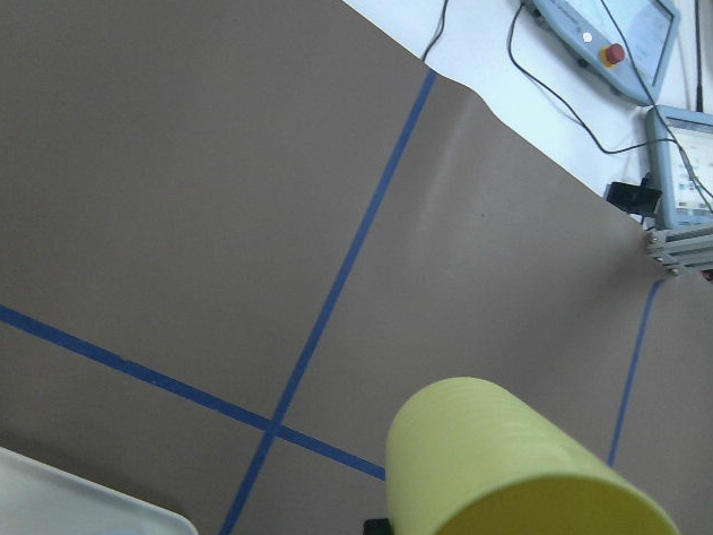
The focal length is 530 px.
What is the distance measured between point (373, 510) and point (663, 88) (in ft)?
2.841

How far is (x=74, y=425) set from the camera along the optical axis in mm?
380

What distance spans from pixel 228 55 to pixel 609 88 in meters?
0.654

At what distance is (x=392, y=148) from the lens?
1.744 ft

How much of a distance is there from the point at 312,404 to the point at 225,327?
0.335ft

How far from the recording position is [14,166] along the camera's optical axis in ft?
1.267

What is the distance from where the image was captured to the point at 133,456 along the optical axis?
0.395 meters

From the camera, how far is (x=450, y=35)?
0.722 m

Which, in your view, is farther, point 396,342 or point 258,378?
point 396,342

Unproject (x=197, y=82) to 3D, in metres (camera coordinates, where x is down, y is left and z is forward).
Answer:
(-0.160, 0.138, 0.454)

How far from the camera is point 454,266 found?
545 mm

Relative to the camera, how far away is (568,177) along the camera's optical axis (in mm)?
634

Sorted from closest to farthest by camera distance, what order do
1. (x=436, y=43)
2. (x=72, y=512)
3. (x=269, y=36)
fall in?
(x=72, y=512) → (x=269, y=36) → (x=436, y=43)

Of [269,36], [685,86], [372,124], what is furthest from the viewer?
[685,86]

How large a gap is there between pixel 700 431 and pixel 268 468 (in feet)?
1.907

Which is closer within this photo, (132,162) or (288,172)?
(132,162)

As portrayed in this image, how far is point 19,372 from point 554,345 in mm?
511

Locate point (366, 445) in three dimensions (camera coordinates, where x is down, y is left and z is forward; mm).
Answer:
(161, -9, 477)

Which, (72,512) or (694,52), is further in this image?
(694,52)

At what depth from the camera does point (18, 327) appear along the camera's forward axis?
0.374 meters

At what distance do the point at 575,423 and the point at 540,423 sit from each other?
486 mm

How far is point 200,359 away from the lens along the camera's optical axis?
0.425 metres

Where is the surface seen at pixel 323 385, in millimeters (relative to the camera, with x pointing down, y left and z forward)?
(105, 29, 467)
